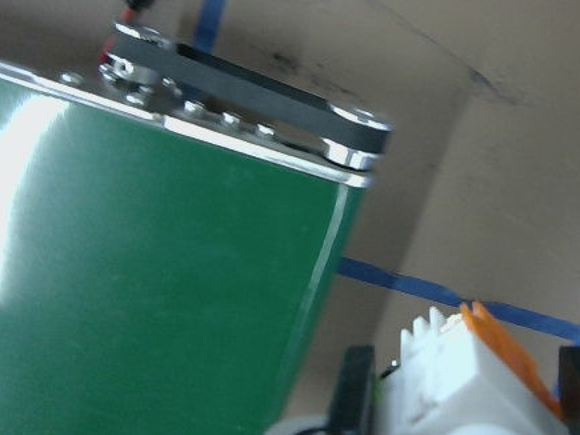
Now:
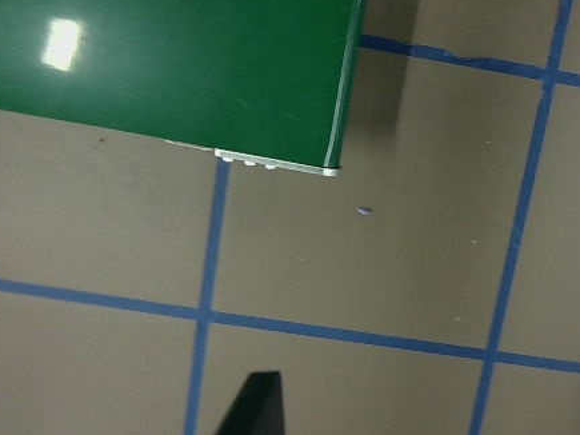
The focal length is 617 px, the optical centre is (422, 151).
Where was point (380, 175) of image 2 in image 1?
out of view
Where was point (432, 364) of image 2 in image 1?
out of view
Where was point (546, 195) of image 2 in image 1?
out of view
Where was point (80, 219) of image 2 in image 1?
out of view
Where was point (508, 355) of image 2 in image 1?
out of view
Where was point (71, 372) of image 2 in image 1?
out of view
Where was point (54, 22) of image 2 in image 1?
out of view
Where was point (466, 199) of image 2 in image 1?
out of view
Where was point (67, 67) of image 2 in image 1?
out of view
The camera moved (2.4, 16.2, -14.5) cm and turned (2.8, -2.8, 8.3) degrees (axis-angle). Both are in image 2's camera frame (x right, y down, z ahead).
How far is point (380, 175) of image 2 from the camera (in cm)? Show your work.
Same point in image 1: out of view, so can't triangulate
Estimated depth ≈ 48.4 cm
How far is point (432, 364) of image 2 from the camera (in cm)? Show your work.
Same point in image 1: out of view, so can't triangulate
Estimated depth ≈ 51.6 cm
